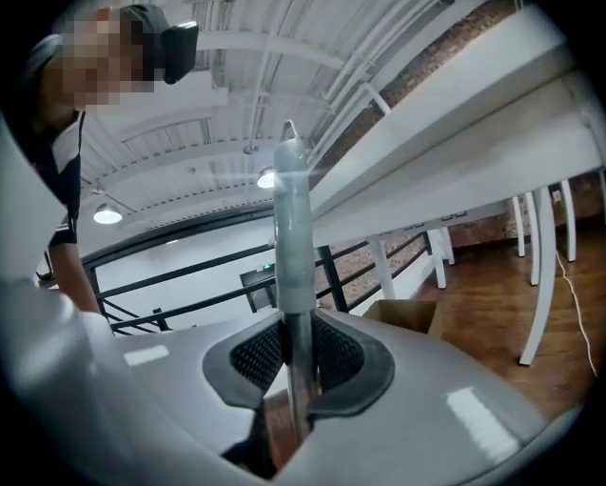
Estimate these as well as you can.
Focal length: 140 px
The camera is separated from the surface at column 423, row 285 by 1.02 m.
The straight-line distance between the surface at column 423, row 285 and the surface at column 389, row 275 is 0.68 m.
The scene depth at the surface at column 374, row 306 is 0.65 m.
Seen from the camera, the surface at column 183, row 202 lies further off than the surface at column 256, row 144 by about 0.86 m.
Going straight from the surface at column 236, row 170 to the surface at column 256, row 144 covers 1.01 m.
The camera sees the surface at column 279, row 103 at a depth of 1.57 m.
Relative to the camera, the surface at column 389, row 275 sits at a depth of 0.71 m.
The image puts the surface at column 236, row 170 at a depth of 3.04 m.
